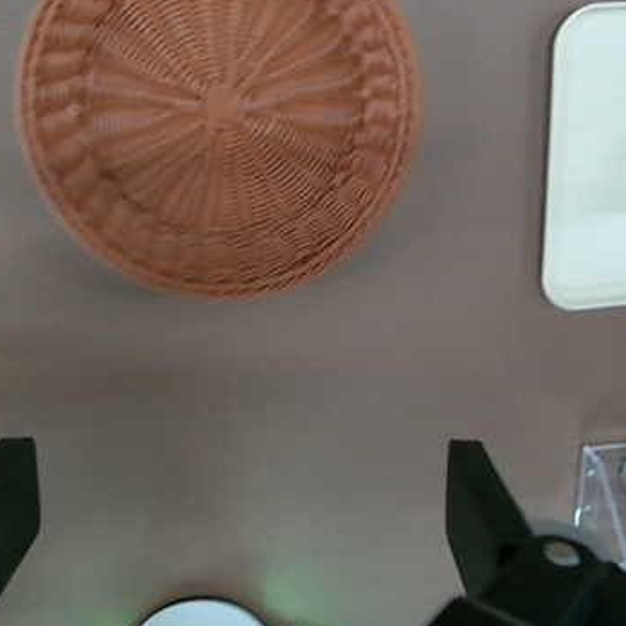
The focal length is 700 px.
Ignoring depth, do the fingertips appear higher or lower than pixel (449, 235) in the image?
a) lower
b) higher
a
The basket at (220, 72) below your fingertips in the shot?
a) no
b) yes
a
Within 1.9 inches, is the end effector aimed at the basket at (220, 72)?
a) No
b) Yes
a
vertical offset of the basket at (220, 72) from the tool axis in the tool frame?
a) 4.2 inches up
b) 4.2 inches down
a
